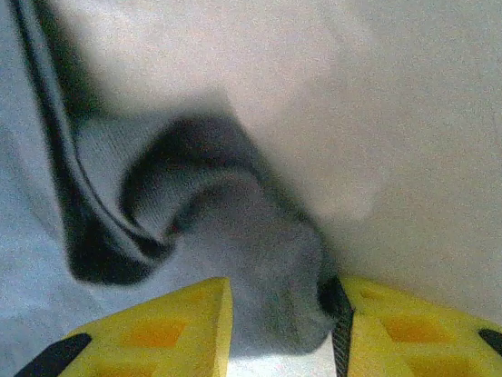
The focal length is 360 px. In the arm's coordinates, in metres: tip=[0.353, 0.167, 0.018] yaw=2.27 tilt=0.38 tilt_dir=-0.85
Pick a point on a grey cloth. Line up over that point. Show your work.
Grey cloth: pixel (127, 190)
Where the gripper would land: (281, 294)
Error right in the image ≈ -0.037 m
Error up in the image ≈ 0.029 m
Image right, in the arm's axes = (cos(yaw), sin(yaw)) = (cos(2.27), sin(2.27)) = (-0.644, 0.765)
Image up, in the arm's axes = (-sin(yaw), cos(yaw)) = (-0.765, -0.644)
Move = error right × image right + error up × image up = -0.037 × (-0.644, 0.765) + 0.029 × (-0.765, -0.644) = (0.002, -0.047) m
New position = tip + move = (0.353, 0.167) + (0.002, -0.047) = (0.355, 0.120) m
Length of the move = √(0.002² + (-0.047)²) = 0.047 m
Lined up before moving (within 0.02 m)? 0.047 ≥ 0.02, so no
